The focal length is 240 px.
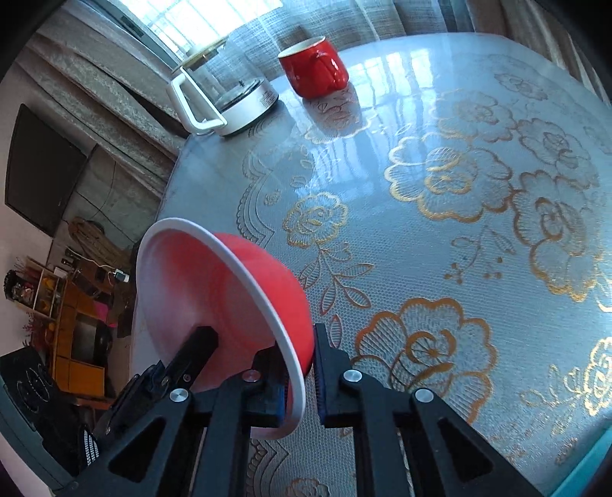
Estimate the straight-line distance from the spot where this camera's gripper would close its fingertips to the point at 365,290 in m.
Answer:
0.051

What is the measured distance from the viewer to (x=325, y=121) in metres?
0.251

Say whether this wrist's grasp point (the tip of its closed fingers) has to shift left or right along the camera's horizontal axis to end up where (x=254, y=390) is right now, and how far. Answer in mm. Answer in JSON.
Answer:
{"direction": "left", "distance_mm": 17}

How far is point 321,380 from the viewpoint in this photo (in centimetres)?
7.8

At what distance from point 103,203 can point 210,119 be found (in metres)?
1.238

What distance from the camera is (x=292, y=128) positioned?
27.6cm

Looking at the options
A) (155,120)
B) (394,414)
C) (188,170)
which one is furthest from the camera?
(155,120)

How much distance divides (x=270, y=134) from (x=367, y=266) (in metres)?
0.249

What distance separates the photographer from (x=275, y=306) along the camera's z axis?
0.078 metres

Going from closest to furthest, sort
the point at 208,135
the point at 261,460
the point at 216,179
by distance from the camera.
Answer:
1. the point at 261,460
2. the point at 216,179
3. the point at 208,135

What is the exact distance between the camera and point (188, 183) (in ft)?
1.159

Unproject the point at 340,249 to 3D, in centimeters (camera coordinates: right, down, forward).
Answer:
(2.9, -1.3, 17.1)

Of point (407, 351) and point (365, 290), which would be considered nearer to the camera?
point (407, 351)

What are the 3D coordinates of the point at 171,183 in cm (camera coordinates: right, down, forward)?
(-26.2, -16.8, 40.2)

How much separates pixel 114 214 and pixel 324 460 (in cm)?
156.1

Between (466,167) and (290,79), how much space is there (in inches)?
10.90

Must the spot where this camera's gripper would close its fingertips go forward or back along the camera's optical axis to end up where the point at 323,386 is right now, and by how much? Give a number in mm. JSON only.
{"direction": "back", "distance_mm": 54}

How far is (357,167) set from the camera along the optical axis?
0.196 m

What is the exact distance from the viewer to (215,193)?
0.289m

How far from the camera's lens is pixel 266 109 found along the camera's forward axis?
0.319 meters

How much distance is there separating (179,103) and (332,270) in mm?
315

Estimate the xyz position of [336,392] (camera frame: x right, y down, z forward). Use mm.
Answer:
(12, 43, 72)

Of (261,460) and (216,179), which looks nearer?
(261,460)

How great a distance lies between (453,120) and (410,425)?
0.854 feet

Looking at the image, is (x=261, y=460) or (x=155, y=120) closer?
(x=261, y=460)

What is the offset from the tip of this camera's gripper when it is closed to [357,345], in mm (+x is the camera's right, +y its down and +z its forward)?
(34, 12, 9)

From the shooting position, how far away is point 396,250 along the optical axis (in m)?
0.151
